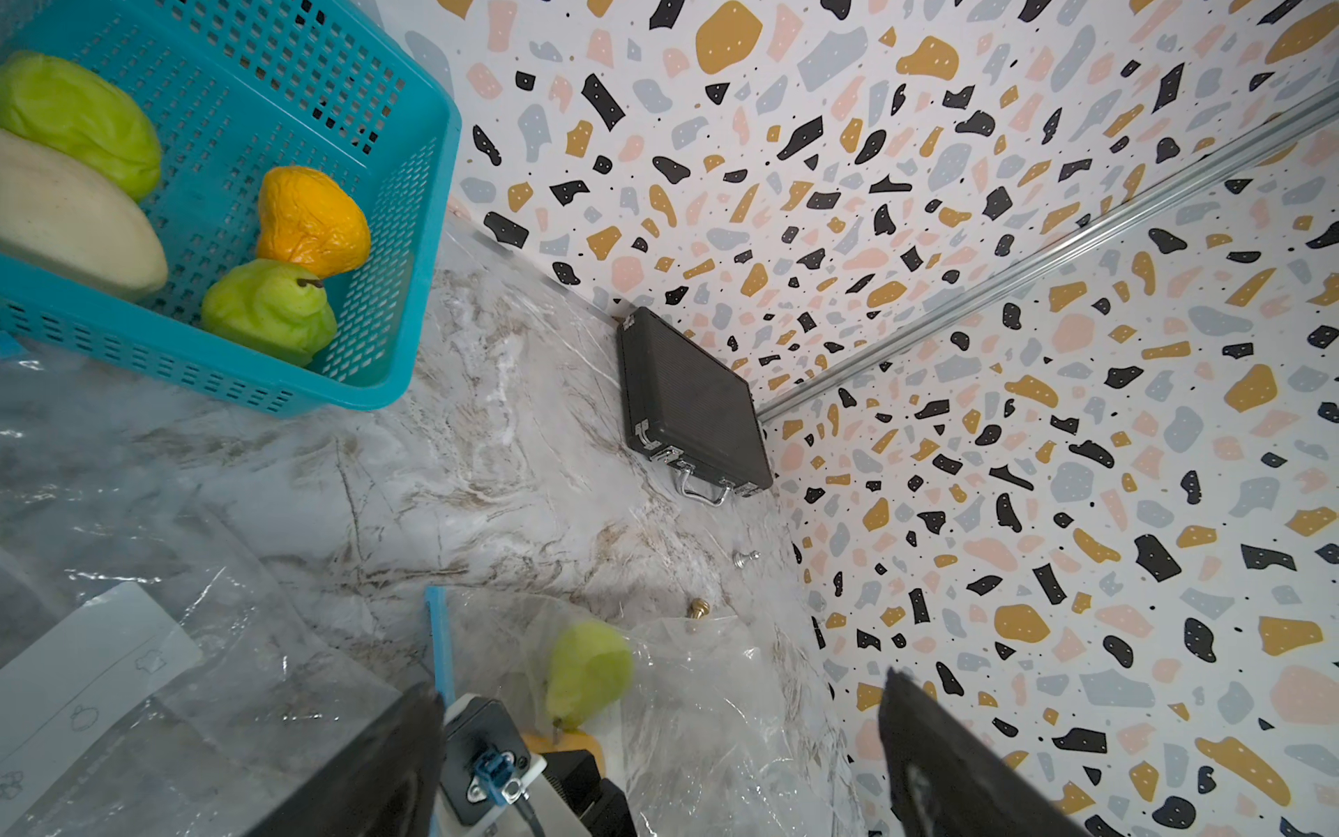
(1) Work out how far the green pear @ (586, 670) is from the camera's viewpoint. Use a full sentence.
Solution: The camera sees the green pear @ (586, 670) at a depth of 377 mm.
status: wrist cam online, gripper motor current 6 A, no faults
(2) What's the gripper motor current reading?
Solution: 6 A
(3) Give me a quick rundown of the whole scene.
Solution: A teal perforated basket with several fake-looking fruits or vegetables sits at the upper left, and clear plastic bags lie closer to the camera, one with a yellow-green pear shape in or behind it. A small black case with a metal handle stands further back against a wall with a terrazzo-style pattern. Blurry dark gripper parts show along the bottom edge.
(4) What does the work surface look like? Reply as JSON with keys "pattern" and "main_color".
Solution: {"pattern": "marbled", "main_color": "white-grey"}
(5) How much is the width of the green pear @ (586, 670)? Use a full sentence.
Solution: A grasp on the green pear @ (586, 670) requires a jaw opening of about 68 mm.
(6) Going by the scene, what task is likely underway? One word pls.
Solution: Sorting
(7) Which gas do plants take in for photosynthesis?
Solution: Carbon dioxide
